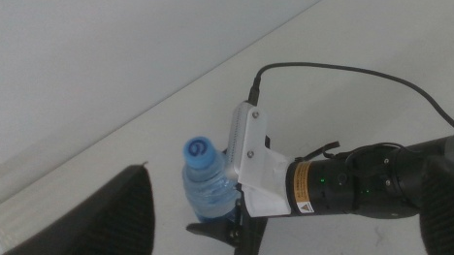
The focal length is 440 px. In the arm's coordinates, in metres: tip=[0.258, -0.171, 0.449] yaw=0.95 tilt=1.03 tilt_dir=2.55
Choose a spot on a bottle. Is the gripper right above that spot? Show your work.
Bottle: at (205, 177)
Where the gripper would land: below the image
Gap right in the image ≈ -0.088 m
Gap up in the image ≈ 0.147 m
Image right, in the arm's axes = (cos(yaw), sin(yaw)) = (cos(0.95), sin(0.95)) = (0.582, 0.813)
Image up, in the arm's axes = (-sin(yaw), cos(yaw)) = (-0.813, 0.582)
Move = gap right × image right + gap up × image up = -0.088 × (0.582, 0.813) + 0.147 × (-0.813, 0.582) = (-0.171, 0.014) m
Goal = tip + move = (0.258, -0.171) + (-0.171, 0.014) = (0.087, -0.157) m
Length of the move = √((-0.171)² + 0.014²) = 0.172 m
Lined up (within 0.02 m)? 0.172 ≥ 0.02, so no
